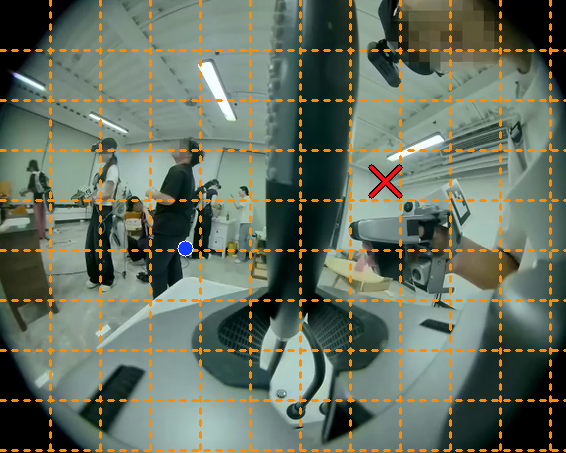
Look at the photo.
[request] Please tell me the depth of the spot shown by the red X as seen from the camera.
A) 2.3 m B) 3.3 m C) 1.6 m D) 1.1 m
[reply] B
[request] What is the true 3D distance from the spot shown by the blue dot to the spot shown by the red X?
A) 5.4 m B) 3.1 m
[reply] A
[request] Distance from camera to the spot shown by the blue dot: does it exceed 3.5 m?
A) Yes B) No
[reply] B
